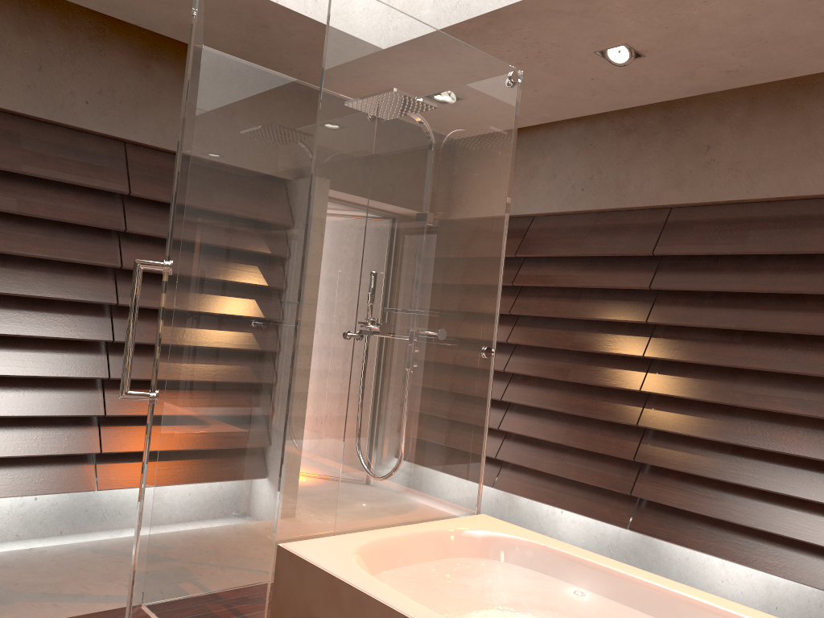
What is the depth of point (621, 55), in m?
3.179
